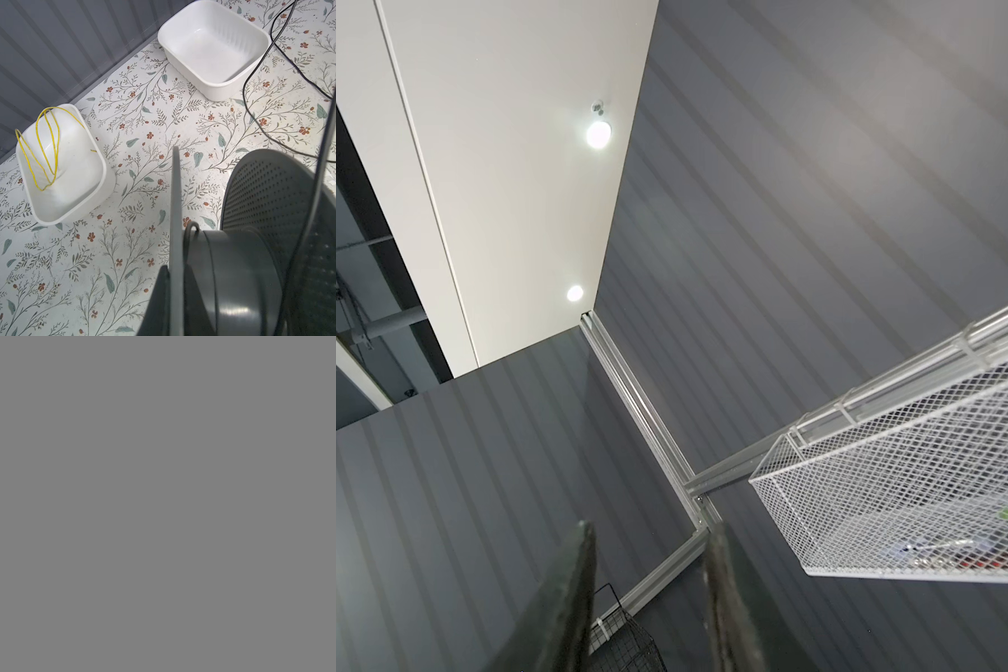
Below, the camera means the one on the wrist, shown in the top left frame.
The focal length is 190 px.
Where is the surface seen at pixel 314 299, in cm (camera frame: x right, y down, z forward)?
(6.4, 5.4, 8.0)

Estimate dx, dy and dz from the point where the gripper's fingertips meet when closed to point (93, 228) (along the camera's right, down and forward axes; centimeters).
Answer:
(-15.4, 6.5, 30.0)

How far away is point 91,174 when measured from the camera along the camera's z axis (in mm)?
437

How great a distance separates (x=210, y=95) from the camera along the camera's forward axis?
1.320 ft

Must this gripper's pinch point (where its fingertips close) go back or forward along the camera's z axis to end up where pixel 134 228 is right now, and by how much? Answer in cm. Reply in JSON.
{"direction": "forward", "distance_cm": 27.8}

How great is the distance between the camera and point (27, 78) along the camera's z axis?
0.475 meters

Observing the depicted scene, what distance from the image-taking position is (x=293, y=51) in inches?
16.47

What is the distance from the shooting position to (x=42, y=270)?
38.9 centimetres

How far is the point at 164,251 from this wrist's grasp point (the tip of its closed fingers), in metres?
0.265

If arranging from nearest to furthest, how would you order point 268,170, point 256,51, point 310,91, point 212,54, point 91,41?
1. point 268,170
2. point 310,91
3. point 256,51
4. point 212,54
5. point 91,41

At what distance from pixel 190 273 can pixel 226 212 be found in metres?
0.118

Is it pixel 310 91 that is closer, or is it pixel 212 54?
pixel 310 91

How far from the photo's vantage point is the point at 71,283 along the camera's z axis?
366mm

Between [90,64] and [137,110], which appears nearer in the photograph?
[137,110]

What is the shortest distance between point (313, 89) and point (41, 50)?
24.01 inches

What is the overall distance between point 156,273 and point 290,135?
1.142 feet

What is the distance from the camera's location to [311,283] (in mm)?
82

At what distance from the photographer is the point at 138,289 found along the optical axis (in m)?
0.333

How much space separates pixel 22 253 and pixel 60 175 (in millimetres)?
169

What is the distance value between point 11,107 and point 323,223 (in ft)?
2.126

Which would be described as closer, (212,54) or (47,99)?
(212,54)

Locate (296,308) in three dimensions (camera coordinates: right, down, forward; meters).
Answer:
(0.063, 0.064, 0.090)

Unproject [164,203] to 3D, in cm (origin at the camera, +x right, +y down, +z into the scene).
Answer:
(-0.5, 6.7, 37.3)

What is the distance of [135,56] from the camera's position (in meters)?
0.542

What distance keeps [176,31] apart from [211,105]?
21.4 centimetres

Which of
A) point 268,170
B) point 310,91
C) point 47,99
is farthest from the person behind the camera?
point 47,99

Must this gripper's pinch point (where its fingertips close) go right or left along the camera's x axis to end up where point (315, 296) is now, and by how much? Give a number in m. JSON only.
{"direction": "right", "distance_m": 0.062}
